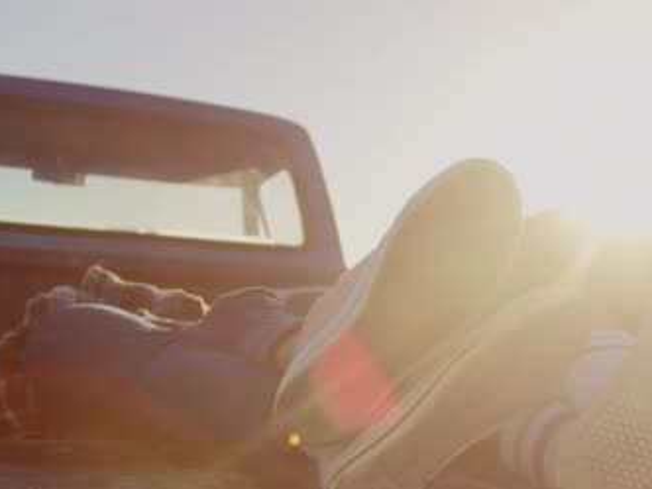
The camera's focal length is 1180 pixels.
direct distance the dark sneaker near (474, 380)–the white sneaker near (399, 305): 0.078 m
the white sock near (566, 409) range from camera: 0.916 m
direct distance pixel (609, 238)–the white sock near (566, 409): 0.155 m
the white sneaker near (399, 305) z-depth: 0.838 m
